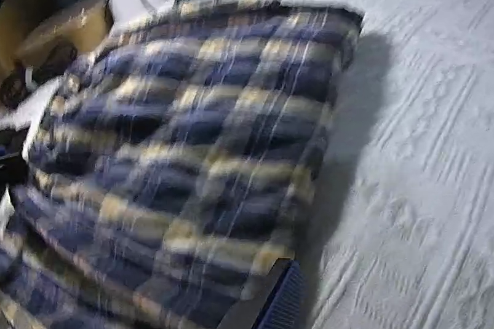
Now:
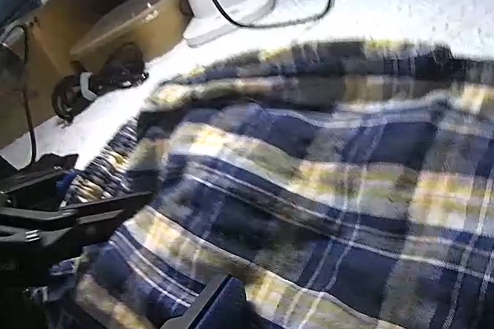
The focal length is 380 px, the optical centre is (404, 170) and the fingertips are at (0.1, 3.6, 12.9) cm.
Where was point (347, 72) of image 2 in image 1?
[230, 14]
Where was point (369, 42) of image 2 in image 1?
[241, 1]
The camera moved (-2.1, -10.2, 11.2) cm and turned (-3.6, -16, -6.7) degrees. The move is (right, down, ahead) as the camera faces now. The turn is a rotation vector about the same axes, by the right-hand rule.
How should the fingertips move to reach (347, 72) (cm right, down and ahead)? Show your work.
Same point in image 1: (230, 14)
Lens distortion: too large to triangulate
Depth ≈ 14.6 cm
Right of the camera ≈ -2.3 cm
Down from the camera ≈ -3.9 cm
From the fingertips = (right, down, depth) - fingertips = (-2.3, -3.9, 14.6) - (0.1, 3.6, 12.9) = (-2.4, -7.5, 1.7) cm
Would the fingertips close on that exact spot? no
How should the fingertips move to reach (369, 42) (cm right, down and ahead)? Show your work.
Same point in image 1: (241, 1)
Lens distortion: too large to triangulate
Depth ≈ 15.1 cm
Right of the camera ≈ -1.5 cm
Down from the camera ≈ -5.3 cm
From the fingertips = (right, down, depth) - fingertips = (-1.5, -5.3, 15.1) - (0.1, 3.6, 12.9) = (-1.6, -8.9, 2.2) cm
Would the fingertips close on that exact spot? no
